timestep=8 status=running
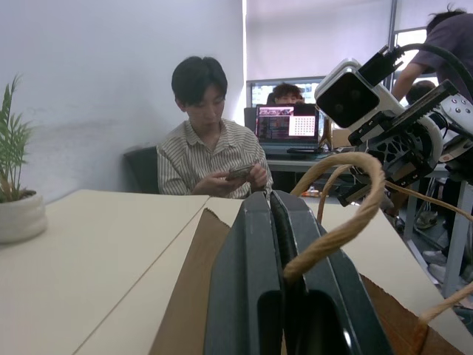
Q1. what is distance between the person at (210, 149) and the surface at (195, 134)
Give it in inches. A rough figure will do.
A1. 3 inches

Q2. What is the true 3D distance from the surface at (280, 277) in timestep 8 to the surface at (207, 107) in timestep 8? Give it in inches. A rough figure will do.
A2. 37 inches

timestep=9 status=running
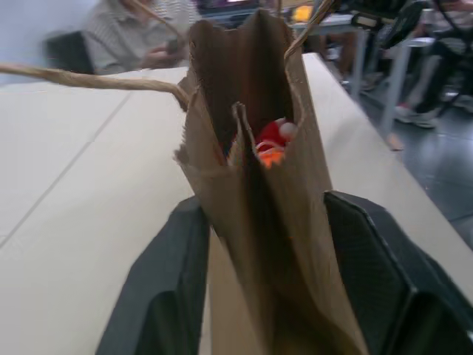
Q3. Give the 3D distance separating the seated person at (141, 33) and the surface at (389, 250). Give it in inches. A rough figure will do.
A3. 42 inches

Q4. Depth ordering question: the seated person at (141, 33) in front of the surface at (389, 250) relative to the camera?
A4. no

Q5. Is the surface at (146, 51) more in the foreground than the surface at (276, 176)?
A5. no

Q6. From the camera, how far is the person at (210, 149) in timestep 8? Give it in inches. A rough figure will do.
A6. 41 inches

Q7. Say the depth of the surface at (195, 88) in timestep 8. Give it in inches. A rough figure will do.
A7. 36 inches

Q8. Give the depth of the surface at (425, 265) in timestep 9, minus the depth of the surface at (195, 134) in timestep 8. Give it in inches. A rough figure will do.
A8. -38 inches

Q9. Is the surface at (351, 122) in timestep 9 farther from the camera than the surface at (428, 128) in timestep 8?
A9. yes

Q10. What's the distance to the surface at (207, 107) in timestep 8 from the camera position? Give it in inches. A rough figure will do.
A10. 38 inches

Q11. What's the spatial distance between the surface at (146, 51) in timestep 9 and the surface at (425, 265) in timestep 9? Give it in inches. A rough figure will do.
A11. 42 inches

